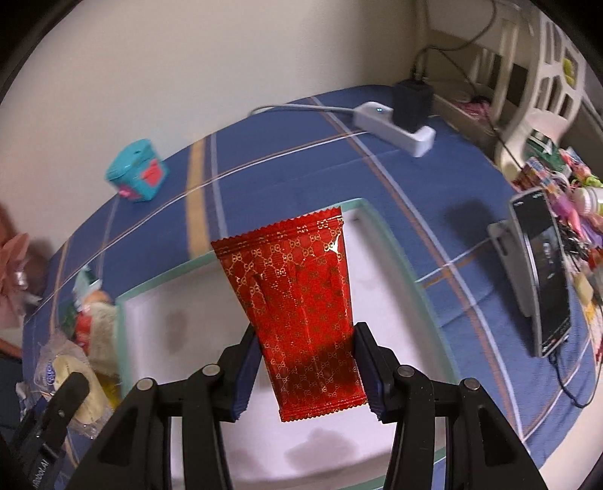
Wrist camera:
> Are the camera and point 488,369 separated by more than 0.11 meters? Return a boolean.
true
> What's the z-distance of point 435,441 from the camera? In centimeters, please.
12.7
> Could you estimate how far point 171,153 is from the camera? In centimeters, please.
35.9
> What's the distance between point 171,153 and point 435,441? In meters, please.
0.567
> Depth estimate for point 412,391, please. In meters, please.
0.063
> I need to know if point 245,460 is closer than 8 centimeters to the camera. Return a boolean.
false
